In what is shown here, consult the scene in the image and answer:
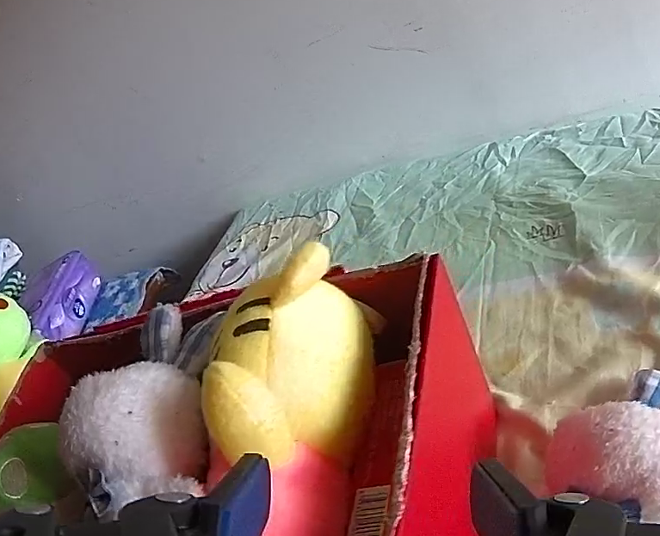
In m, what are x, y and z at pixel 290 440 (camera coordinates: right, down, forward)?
(-0.016, 0.069, 0.252)

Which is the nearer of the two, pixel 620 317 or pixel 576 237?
pixel 620 317

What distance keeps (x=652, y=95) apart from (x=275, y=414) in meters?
0.55

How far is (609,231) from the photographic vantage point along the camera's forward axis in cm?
46.8

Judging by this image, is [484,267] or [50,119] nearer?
[484,267]

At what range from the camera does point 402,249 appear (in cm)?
57.4

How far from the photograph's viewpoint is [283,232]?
69.7 cm

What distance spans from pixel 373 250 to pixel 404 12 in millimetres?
245

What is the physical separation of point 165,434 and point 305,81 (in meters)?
0.50

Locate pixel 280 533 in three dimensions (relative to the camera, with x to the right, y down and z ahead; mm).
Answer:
(-20, 99, 227)

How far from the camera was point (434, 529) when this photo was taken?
231 millimetres

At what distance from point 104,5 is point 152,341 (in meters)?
0.51

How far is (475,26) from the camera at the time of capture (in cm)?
60.1

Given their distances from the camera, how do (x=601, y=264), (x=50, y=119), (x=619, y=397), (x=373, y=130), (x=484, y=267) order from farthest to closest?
1. (x=50, y=119)
2. (x=373, y=130)
3. (x=484, y=267)
4. (x=601, y=264)
5. (x=619, y=397)

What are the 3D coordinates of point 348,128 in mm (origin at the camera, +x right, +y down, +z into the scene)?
(20, -156, 709)

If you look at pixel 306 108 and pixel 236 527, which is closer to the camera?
pixel 236 527

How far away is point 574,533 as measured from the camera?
82 mm

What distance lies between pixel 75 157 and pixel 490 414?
2.248 ft

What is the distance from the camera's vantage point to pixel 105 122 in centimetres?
78.0

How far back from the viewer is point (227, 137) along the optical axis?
0.75 m

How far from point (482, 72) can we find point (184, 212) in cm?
42.6

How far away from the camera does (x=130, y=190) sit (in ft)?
2.75

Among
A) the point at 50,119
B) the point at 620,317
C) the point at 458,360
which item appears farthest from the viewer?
the point at 50,119
